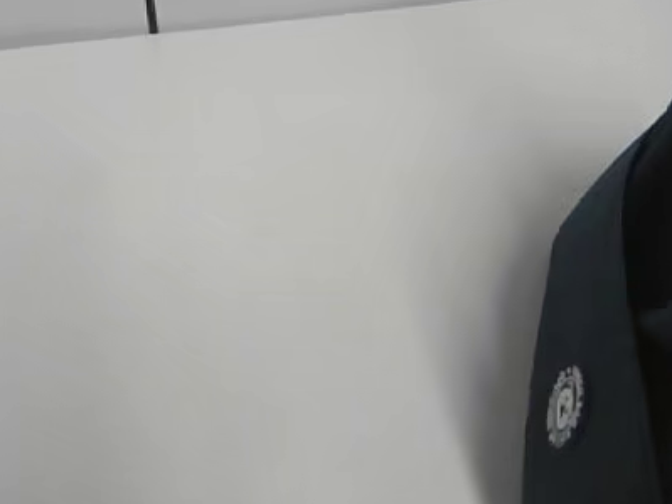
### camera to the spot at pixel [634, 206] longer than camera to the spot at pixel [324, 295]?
nope

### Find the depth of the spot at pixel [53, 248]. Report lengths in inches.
18.1

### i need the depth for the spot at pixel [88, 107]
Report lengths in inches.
20.6

